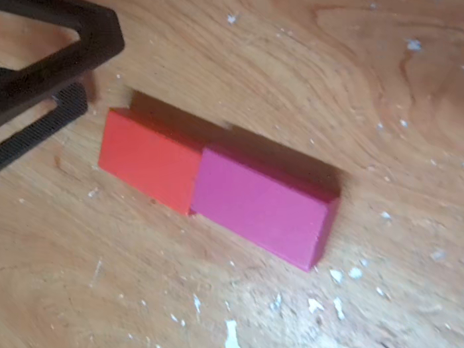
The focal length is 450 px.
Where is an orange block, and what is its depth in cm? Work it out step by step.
Location: (152, 158)
Opposite edges: (137, 188), (164, 129)
Size in the image = √((164 - 137)² + (188 - 129)²) = 65 px
Physical size ≈ 3.2 cm
Depth = focal length · physical size / size in the image = 450 · 3.2 / 65 = 22.2 cm
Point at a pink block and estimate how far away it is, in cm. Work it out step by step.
Location: (280, 213)
Opposite edges: (196, 180), (327, 235)
Size in the image = √((327 - 196)² + (235 - 180)²) = 142 px
Physical size ≈ 6.3 cm
Depth = focal length · physical size / size in the image = 450 · 6.3 / 142 = 20.0 cm
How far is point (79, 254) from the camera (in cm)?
26.7
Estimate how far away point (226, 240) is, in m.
0.214
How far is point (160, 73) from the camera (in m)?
0.228
